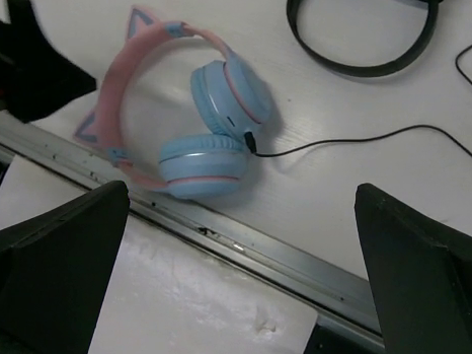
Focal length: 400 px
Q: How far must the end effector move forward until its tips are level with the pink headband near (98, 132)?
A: 209 mm
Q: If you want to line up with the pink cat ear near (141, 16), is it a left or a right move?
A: left
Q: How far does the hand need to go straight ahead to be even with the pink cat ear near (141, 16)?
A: 309 mm
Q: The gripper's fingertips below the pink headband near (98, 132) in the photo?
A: yes
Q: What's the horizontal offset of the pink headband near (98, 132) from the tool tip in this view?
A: left: 170 mm
